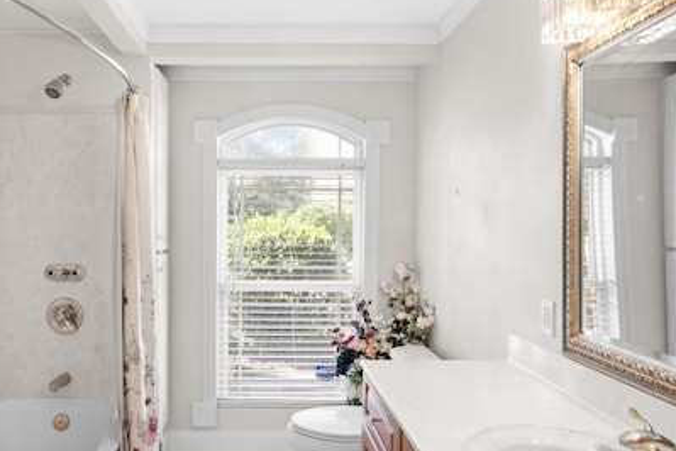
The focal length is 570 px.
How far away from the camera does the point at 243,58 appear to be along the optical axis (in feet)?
9.70

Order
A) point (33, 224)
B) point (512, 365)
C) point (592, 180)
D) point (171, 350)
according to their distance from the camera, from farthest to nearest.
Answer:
point (171, 350) → point (33, 224) → point (512, 365) → point (592, 180)

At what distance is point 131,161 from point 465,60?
5.16 feet

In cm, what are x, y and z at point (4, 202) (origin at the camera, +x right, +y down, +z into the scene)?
(-173, -12, 276)

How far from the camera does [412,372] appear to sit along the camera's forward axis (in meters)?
1.92

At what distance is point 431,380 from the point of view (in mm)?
1829

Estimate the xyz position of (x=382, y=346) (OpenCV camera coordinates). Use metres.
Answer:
(0.22, 0.63, 3.01)

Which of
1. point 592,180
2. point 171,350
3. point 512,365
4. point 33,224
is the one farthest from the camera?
point 171,350

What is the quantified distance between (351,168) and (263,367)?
133 cm

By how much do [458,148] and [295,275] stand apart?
1.28 meters

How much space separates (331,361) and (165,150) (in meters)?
1.61

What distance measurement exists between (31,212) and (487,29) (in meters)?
2.33

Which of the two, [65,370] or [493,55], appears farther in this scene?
[65,370]

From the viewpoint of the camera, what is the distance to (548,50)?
191 centimetres

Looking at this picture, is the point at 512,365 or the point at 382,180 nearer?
the point at 512,365

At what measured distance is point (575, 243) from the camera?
5.64 feet

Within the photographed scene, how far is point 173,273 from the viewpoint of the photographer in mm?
3308

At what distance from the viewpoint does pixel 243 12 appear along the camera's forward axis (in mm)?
2743

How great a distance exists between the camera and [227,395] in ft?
11.2

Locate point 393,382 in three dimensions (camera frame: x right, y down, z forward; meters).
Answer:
(0.17, 0.49, 1.81)

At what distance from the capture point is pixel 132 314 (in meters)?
2.37

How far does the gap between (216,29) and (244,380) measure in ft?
6.66

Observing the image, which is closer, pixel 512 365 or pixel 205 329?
pixel 512 365
